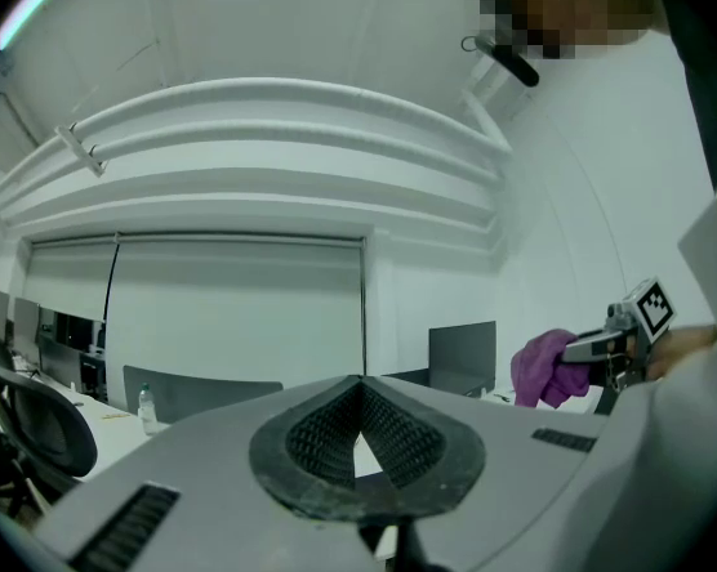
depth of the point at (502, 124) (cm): 119.2
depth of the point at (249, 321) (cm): 98.9
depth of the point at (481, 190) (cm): 131.1
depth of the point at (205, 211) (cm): 83.2
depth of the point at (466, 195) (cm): 122.6
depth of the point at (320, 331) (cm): 108.2
